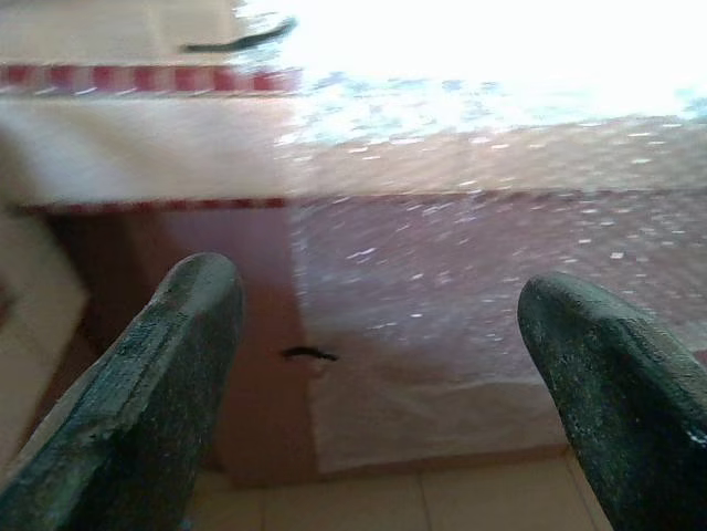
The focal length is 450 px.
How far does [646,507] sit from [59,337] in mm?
371

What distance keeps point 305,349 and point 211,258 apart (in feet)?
1.076

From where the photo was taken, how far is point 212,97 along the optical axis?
0.768 ft

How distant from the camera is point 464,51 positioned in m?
0.234

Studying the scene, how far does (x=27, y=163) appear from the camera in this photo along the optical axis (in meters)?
0.253

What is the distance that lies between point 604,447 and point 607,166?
0.770 ft

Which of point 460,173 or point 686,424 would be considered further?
point 460,173

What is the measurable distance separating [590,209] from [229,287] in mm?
274

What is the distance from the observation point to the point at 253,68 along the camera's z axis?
23.4cm

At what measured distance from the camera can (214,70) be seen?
0.782 ft

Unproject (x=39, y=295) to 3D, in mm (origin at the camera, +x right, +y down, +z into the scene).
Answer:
(-219, 22, 306)

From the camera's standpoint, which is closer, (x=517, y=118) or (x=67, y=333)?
(x=517, y=118)

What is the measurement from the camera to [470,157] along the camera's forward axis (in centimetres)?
24.9

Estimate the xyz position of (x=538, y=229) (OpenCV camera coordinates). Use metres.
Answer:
(0.126, -0.024, 0.302)

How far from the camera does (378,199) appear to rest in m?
0.282

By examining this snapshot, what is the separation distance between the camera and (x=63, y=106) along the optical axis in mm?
231

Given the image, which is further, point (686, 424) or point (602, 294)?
point (602, 294)

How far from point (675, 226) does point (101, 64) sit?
37.3cm

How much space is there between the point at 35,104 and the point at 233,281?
21.2 centimetres

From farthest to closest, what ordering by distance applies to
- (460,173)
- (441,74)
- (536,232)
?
1. (536,232)
2. (460,173)
3. (441,74)

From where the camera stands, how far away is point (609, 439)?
69mm

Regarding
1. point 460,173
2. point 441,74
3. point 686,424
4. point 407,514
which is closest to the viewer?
point 686,424

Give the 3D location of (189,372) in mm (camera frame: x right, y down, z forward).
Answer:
(-26, 17, 69)
